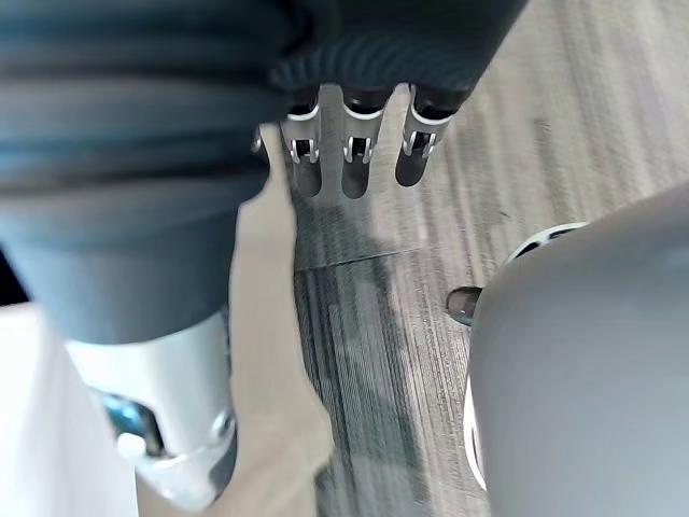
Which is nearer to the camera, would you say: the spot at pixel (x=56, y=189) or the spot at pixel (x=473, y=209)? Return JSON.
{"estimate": "spot at pixel (x=56, y=189)"}
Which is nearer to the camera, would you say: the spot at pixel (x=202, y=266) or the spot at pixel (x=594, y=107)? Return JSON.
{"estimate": "spot at pixel (x=202, y=266)"}
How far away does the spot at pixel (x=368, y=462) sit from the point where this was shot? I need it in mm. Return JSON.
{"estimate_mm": 553}
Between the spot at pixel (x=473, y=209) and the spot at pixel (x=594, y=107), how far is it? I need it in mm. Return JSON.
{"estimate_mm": 261}
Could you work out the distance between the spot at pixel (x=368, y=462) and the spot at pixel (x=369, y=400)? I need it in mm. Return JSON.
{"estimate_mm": 104}
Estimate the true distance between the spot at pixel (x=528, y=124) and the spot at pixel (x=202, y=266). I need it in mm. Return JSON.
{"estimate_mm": 664}
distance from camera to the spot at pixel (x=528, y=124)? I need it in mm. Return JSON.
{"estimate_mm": 560}
